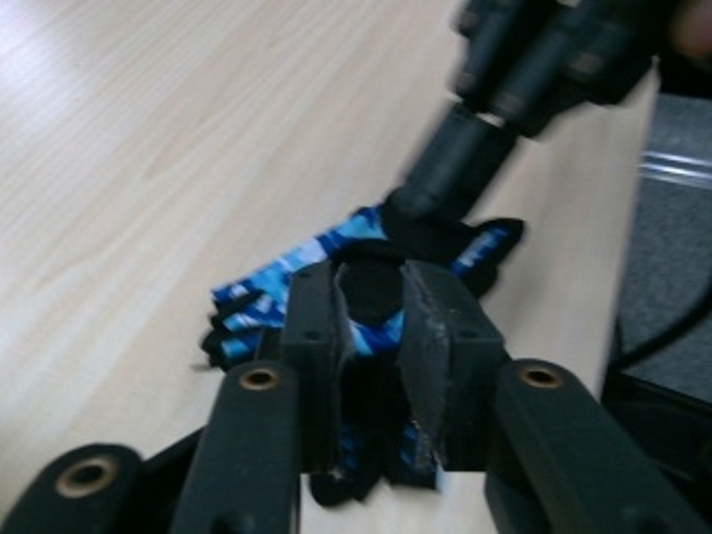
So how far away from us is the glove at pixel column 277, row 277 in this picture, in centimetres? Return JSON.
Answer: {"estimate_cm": 20.4}
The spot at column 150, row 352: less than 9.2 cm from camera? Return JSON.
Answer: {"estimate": false}
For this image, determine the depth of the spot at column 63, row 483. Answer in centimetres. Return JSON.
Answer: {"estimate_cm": 5.3}
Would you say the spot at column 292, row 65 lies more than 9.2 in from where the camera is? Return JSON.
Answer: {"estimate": true}
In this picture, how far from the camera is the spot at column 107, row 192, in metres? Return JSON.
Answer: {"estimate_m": 0.276}
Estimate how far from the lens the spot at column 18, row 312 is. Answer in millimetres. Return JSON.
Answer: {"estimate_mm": 232}
